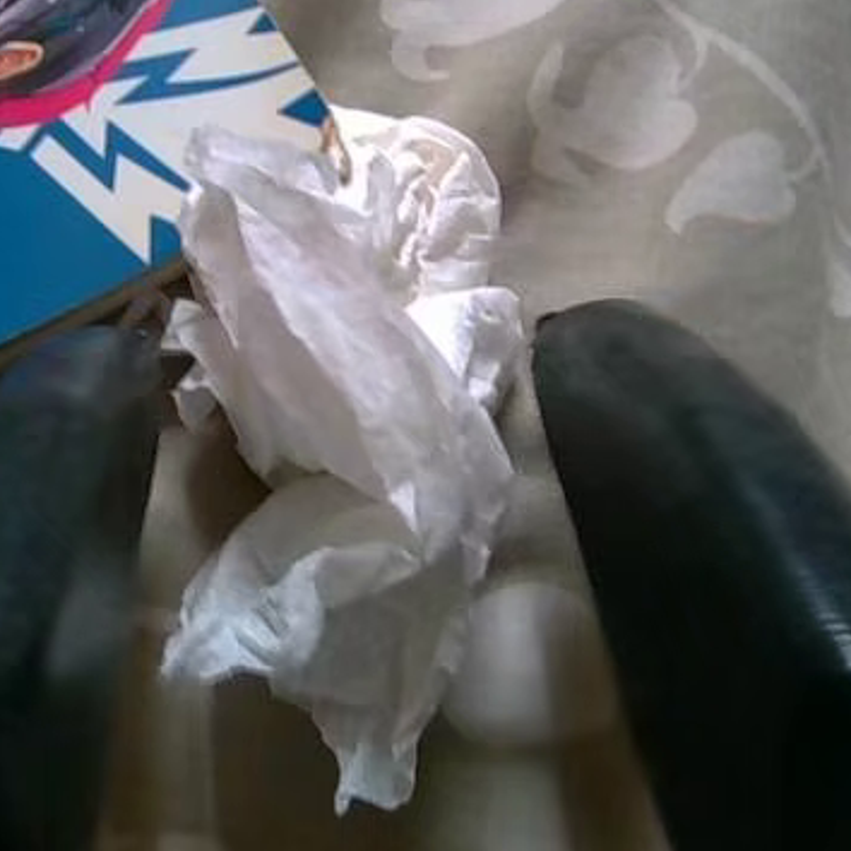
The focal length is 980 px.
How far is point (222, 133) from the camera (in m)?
0.11
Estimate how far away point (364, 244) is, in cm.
10.7
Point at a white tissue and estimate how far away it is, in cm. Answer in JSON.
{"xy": [352, 337], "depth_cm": 9.4}
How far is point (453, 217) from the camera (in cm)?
11.9
